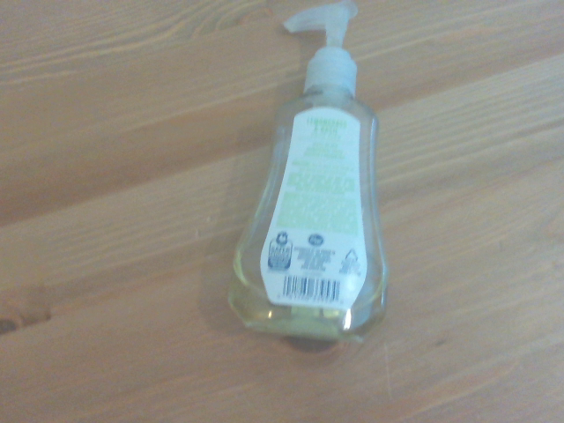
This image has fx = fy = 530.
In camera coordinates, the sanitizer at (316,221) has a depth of 249mm.
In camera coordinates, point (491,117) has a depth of 299mm.
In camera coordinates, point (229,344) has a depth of 265mm.
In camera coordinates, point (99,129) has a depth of 298mm.
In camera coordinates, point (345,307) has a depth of 239mm.
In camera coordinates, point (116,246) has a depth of 279mm.
